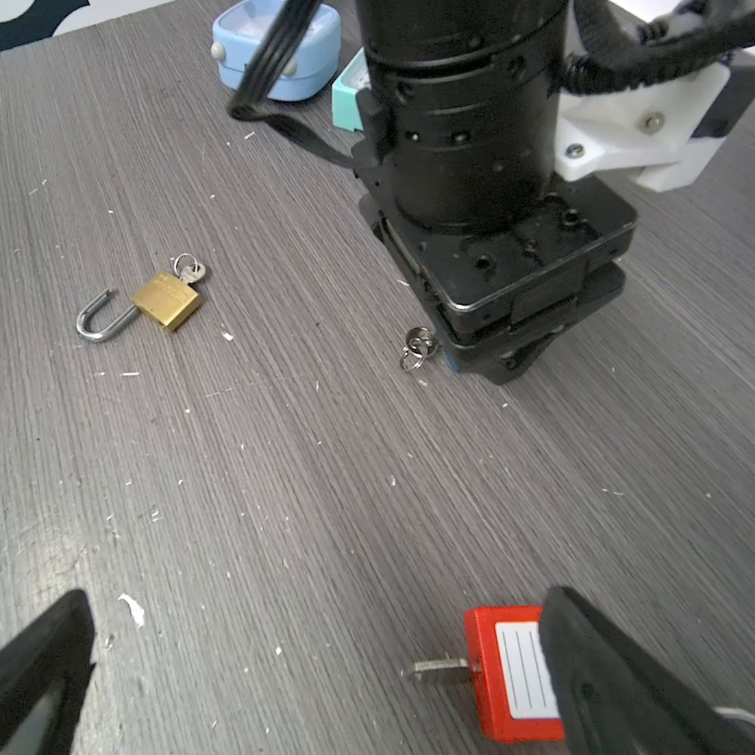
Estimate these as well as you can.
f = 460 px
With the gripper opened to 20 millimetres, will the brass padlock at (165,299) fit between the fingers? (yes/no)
No
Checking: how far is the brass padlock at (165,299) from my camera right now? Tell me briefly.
Roughly 275 millimetres.
